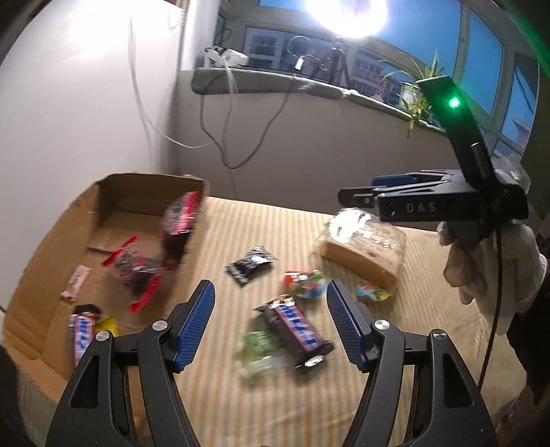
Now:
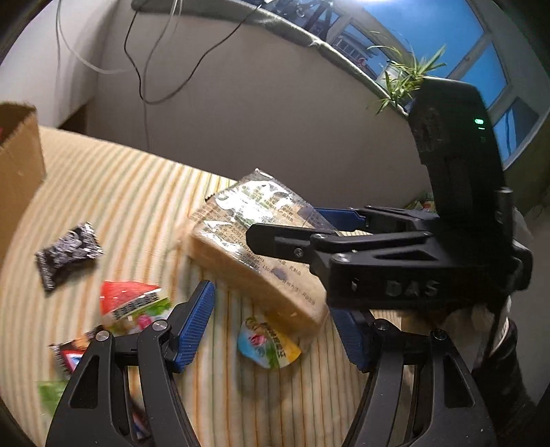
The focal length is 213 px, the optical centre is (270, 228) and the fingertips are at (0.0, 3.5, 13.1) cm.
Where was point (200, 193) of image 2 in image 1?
[316, 224]
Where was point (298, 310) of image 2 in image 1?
[384, 269]
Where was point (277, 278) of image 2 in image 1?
[371, 255]
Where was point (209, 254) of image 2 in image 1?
[334, 250]
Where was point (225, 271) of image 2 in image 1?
[343, 259]
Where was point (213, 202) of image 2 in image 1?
[330, 225]
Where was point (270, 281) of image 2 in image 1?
[367, 257]
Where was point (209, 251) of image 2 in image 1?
[335, 248]
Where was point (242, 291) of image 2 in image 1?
[353, 269]
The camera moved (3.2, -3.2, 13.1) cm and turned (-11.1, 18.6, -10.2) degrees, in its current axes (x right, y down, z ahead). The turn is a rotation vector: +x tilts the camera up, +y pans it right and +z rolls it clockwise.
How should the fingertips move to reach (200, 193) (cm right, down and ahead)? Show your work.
Same point in image 1: (316, 224)
Lens distortion: too large to triangulate
Depth ~ 17.4 cm
Right of the camera ~ -6.0 cm
Down from the camera ~ -3.0 cm
Offset = (right, down, depth) - fingertips = (-6.0, -3.0, 17.4) - (0.0, 3.5, 13.1) = (-6.0, -6.5, 4.3) cm
Between the fingers? no
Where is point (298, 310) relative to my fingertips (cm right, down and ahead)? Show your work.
Same point in image 1: (384, 269)
Lens distortion: too large to triangulate
Depth ~ 12.6 cm
Right of the camera ~ 1.8 cm
Down from the camera ~ 5.1 cm
Offset = (right, down, depth) - fingertips = (1.8, 5.1, 12.6) - (0.0, 3.5, 13.1) = (1.8, 1.6, -0.5) cm
Between the fingers? maybe
